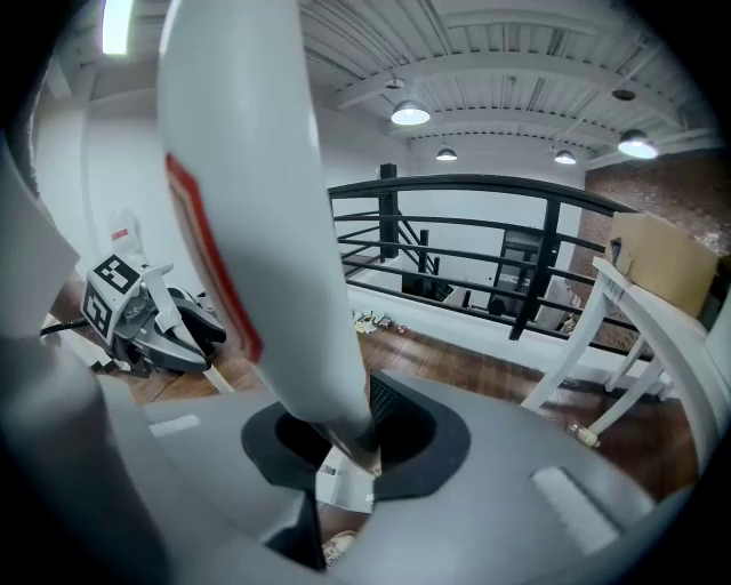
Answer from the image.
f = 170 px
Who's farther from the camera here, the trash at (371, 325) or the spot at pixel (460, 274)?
spot at pixel (460, 274)
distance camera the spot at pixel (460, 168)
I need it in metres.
4.32
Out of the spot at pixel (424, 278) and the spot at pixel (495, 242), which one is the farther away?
spot at pixel (495, 242)
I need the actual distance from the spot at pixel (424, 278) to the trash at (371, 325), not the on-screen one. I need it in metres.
0.51
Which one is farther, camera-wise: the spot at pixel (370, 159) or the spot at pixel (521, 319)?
spot at pixel (370, 159)
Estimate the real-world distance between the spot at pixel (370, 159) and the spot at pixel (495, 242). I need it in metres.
4.42
